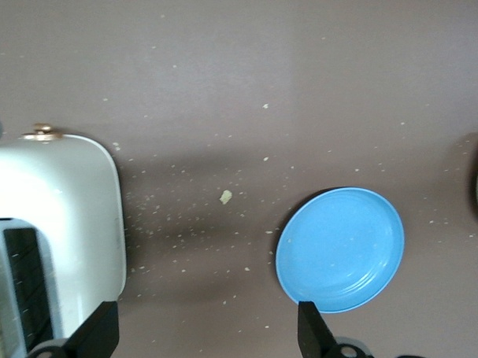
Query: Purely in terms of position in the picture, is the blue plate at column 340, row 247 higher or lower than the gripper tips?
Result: The blue plate at column 340, row 247 is higher in the picture.
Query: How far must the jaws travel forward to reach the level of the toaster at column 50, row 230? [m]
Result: Around 0.077 m to go.
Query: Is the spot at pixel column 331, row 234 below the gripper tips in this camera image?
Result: No.
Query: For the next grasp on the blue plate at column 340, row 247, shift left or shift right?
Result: Right, no doubt.
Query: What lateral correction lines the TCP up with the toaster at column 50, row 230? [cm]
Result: Roughly 13.1 cm to the left for the toaster at column 50, row 230.
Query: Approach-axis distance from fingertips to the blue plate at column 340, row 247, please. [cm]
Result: 29.4 cm from the fingertips.
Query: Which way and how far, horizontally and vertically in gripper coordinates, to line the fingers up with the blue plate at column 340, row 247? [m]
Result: The alignment correction needed for the blue plate at column 340, row 247 in the tool frame is 0.179 m to the right and 0.048 m down.
